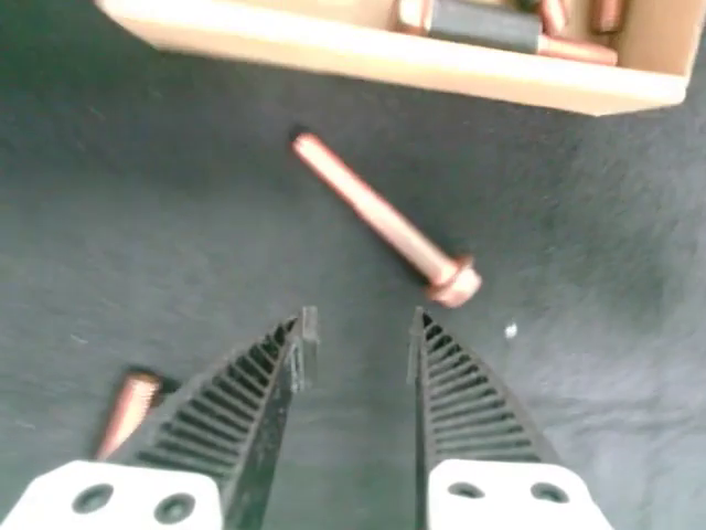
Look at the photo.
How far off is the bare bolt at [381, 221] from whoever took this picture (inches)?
6 in

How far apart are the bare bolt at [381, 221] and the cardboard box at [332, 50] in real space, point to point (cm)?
6 cm

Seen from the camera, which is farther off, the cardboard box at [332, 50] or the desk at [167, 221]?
the desk

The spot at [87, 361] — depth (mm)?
170 mm

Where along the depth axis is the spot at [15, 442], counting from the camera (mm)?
173 mm

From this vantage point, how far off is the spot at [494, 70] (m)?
0.13 m

